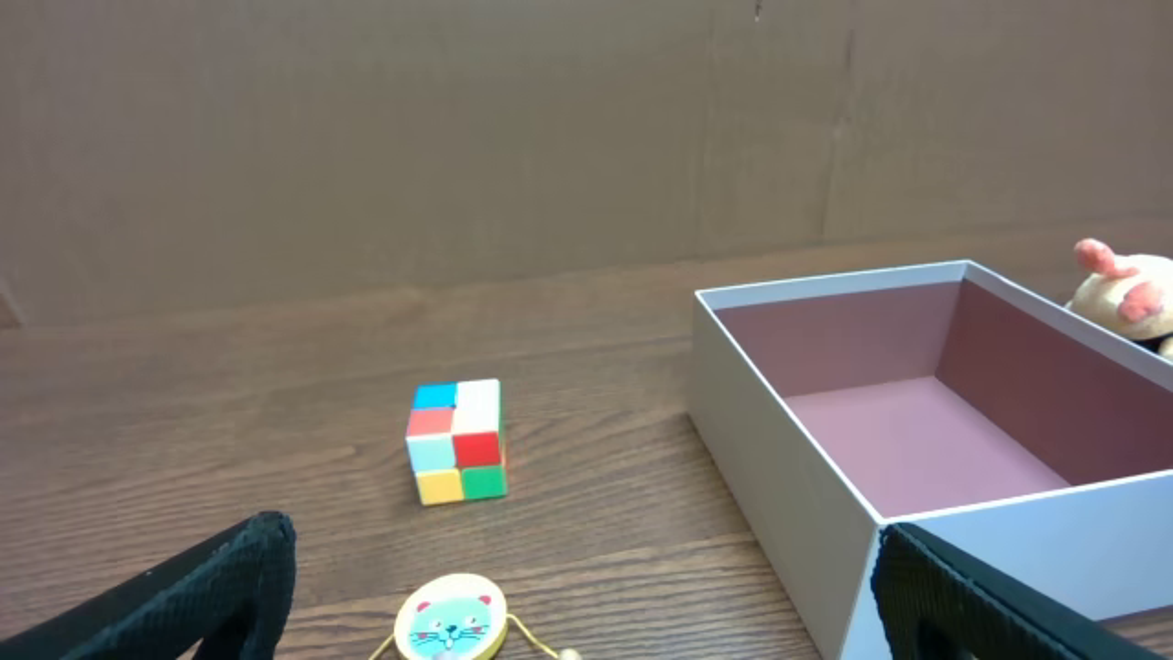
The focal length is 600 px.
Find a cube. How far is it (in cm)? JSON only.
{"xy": [453, 422], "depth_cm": 32.3}
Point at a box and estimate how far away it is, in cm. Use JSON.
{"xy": [909, 396], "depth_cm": 41.1}
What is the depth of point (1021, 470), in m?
0.35
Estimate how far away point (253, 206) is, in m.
0.54
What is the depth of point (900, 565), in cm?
8.8
